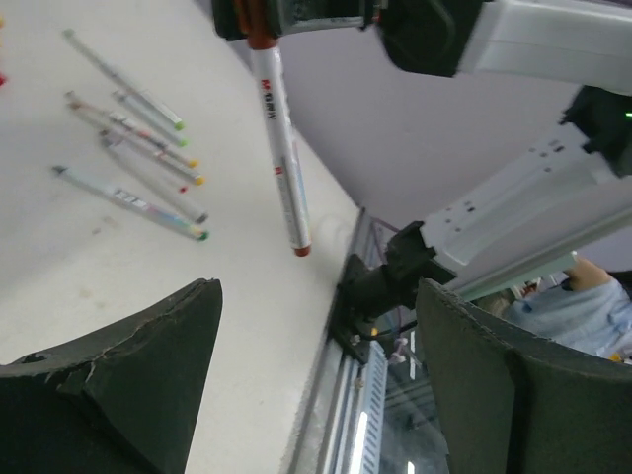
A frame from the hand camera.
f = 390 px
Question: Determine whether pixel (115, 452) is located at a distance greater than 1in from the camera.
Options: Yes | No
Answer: Yes

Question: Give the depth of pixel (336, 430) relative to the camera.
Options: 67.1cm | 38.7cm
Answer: 38.7cm

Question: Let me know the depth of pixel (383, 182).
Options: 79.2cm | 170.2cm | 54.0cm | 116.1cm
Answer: 79.2cm

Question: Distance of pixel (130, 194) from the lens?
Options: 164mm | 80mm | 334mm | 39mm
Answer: 334mm

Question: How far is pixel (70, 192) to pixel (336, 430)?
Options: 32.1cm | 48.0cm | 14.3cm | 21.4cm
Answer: 32.1cm

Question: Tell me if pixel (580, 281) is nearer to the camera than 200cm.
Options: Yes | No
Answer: Yes

